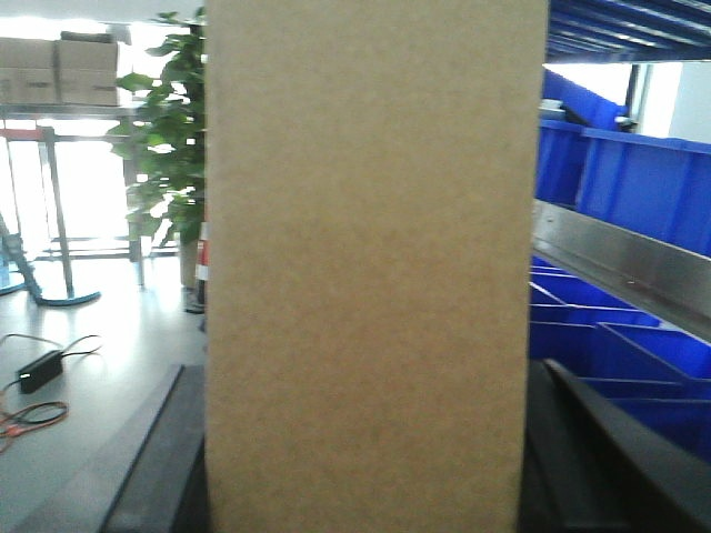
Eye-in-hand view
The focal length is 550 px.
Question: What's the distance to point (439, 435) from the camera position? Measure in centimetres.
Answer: 8.4 cm

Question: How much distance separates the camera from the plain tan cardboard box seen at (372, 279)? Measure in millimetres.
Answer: 83 mm

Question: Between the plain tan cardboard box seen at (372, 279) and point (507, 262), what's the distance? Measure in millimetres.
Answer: 20 mm

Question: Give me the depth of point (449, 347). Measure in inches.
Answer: 3.3 in

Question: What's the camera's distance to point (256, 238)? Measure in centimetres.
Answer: 8.2 cm

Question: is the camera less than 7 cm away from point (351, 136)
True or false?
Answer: false

